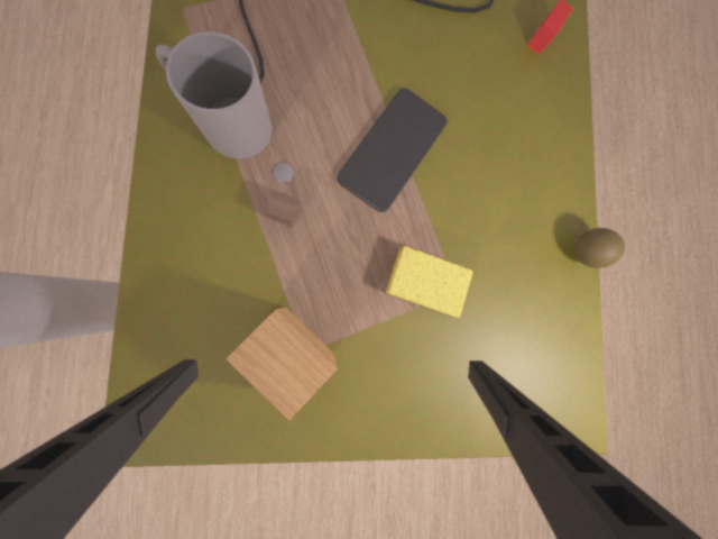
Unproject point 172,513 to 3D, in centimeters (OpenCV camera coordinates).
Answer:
(-54.5, 71.3, 90.1)

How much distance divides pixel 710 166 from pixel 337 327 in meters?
1.78

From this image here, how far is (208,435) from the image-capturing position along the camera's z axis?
338mm

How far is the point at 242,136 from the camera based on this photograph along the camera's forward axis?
0.33 meters

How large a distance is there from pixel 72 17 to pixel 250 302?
1.35 metres

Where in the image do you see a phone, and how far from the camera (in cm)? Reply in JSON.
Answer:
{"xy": [392, 149], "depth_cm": 38.7}

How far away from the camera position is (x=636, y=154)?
1219 mm

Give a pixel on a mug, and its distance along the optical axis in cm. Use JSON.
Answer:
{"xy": [219, 84], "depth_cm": 34.8}

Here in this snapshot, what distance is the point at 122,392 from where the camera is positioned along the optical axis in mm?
332

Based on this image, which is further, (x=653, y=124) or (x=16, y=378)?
(x=653, y=124)

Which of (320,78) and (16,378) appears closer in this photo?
(320,78)

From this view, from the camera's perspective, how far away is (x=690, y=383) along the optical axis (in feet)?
3.77

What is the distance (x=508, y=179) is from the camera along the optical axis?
0.41m

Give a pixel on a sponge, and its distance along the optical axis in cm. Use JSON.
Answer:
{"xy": [429, 281], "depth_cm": 35.8}

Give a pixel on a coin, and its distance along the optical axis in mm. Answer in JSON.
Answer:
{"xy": [283, 173], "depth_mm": 374}

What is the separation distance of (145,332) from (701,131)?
199.1 centimetres

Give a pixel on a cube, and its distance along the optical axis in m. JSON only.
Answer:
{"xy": [284, 209], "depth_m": 0.344}

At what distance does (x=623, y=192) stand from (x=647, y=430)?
0.88 metres

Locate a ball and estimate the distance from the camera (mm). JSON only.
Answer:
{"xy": [599, 247], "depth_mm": 369}

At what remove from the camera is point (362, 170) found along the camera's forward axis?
38.0 centimetres

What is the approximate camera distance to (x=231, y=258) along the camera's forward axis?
35.9 centimetres

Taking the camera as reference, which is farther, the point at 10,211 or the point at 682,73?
the point at 682,73

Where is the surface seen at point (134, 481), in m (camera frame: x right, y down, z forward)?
(-0.654, 0.615, 0.898)
